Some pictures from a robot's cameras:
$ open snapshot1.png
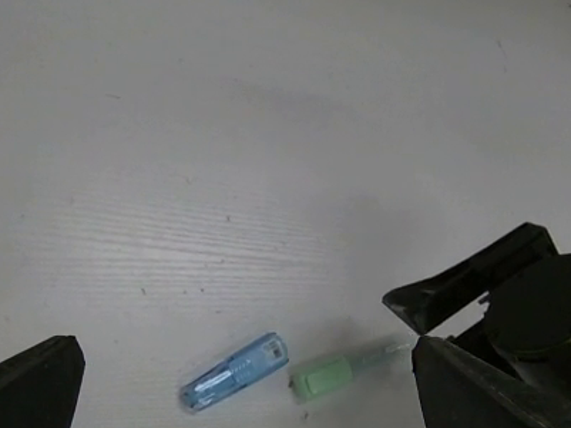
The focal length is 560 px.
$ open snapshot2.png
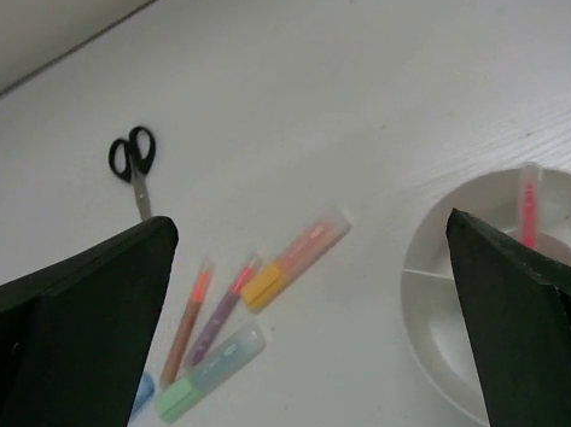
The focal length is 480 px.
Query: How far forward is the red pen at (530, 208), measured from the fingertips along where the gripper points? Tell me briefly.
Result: Looks like 7.3 centimetres.
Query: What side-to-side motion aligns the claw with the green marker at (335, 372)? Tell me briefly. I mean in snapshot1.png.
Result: 5.8 centimetres right, approximately.
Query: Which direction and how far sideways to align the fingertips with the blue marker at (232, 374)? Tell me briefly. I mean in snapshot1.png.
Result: 1.9 centimetres left or so.
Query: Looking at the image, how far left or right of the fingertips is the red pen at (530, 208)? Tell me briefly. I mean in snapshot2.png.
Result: 12.2 centimetres right or so.
